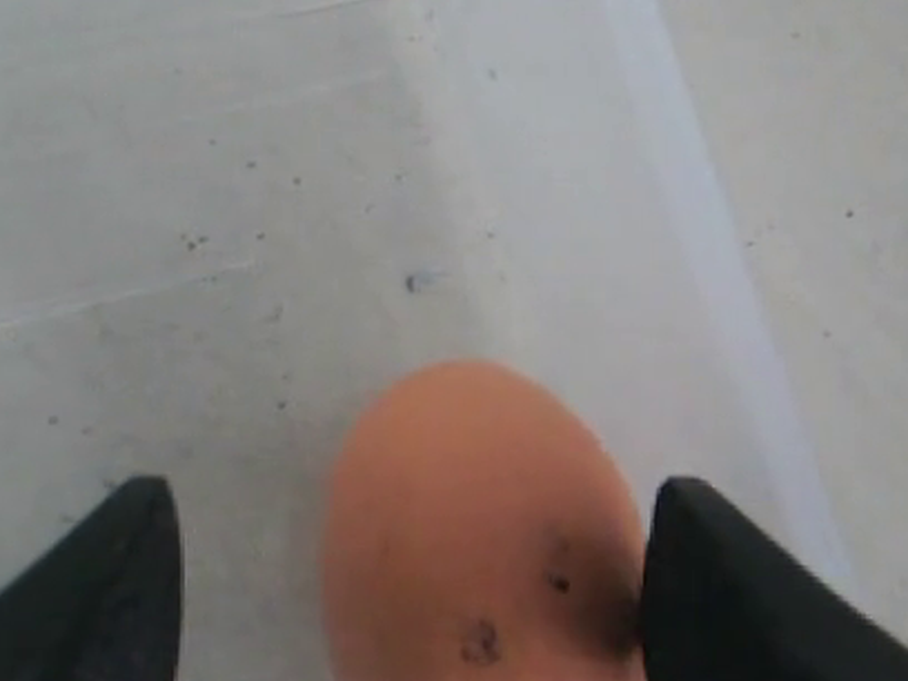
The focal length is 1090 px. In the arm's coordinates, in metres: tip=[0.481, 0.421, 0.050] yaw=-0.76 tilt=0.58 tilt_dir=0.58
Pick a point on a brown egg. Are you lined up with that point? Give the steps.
Brown egg: pixel (484, 541)
Where the gripper would land: (419, 557)
Gap right in the picture ≈ 0.007 m
Gap up in the picture ≈ 0.003 m
Picture right, in the arm's axes = (cos(yaw), sin(yaw)) = (cos(-0.76), sin(-0.76)) = (0.725, -0.689)
Picture up, in the arm's axes = (-sin(yaw), cos(yaw)) = (0.689, 0.725)
Move = gap right × picture right + gap up × picture up = 0.007 × (0.725, -0.689) + 0.003 × (0.689, 0.725) = (0.007, -0.003) m
Target = tip + move = (0.481, 0.421) + (0.007, -0.003) = (0.488, 0.418) m
Length of the move = √(0.007² + (-0.003)²) = 0.008 m
Lined up (within 0.02 m)? 0.008 < 0.02, so yes
